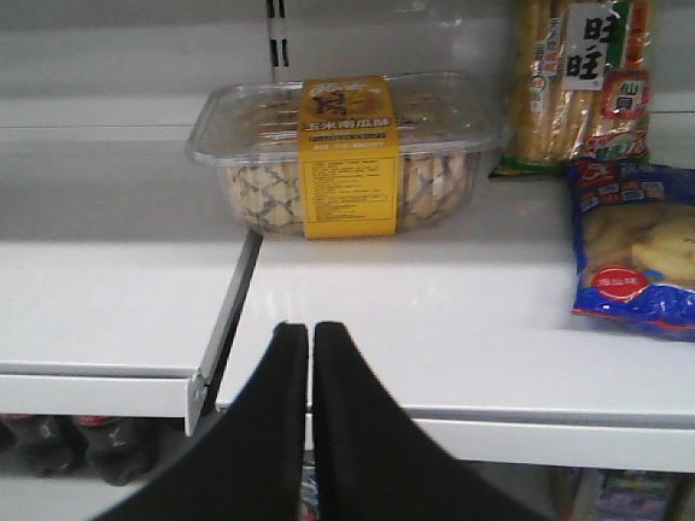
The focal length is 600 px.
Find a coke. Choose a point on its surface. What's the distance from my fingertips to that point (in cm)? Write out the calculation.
Where the fingertips would meet: at (311, 366), depth ≈ 12.0 cm
Coke: at (122, 448), depth ≈ 61.2 cm
Ahead = object depth − fingertip depth = 61.2 − 12.0 = 49.2 cm
Right of the fingertips ≈ -19.2 cm
Down from the fingertips ≈ 20.5 cm
Straight-line distance = √(ahead² + right² + down²) = √(49.2² + (-19.2)² + 20.5²) = 56.7 cm
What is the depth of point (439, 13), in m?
0.571
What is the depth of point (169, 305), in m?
0.431
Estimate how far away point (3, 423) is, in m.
0.648
